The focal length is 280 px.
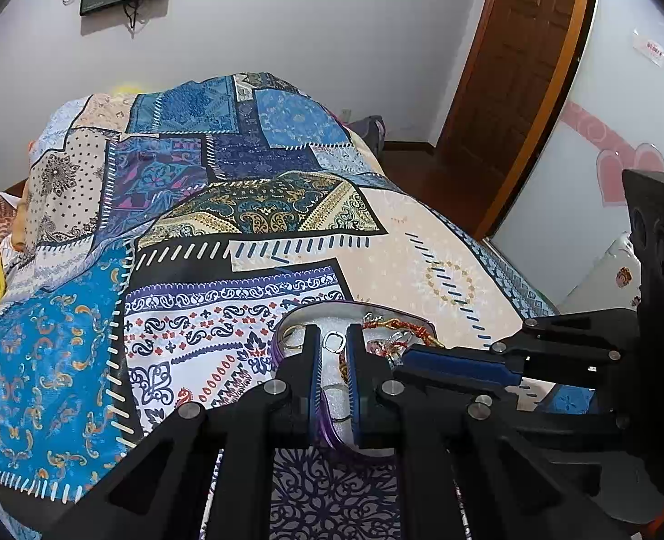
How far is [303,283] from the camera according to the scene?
21.1cm

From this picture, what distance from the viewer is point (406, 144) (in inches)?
75.45

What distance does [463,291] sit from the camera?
245 mm

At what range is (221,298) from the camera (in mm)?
179

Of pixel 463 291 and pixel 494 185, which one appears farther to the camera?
pixel 494 185

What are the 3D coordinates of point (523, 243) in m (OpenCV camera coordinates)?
(0.815, -0.109, 0.989)

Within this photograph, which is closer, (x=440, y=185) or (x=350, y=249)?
(x=350, y=249)

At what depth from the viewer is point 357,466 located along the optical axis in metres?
0.12

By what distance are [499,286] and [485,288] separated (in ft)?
0.09

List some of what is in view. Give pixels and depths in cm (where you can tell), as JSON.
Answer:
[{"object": "red braided bracelet", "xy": [396, 323]}, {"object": "patchwork quilt", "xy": [262, 216], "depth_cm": 23.2}, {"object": "brown door", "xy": [508, 84], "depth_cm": 118.7}, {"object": "small squarish silver ring", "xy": [333, 341]}]

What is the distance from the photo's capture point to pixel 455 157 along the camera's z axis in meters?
1.77

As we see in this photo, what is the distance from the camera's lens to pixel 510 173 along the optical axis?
36.28 inches

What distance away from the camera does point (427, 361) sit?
0.391 ft

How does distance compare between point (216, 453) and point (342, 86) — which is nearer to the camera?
point (216, 453)

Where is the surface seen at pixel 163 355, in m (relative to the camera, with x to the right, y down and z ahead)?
(-0.105, 0.054, 0.146)

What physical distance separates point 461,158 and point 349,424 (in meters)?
2.04

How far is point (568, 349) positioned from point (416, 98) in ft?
6.61

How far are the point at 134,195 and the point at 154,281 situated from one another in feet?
0.84
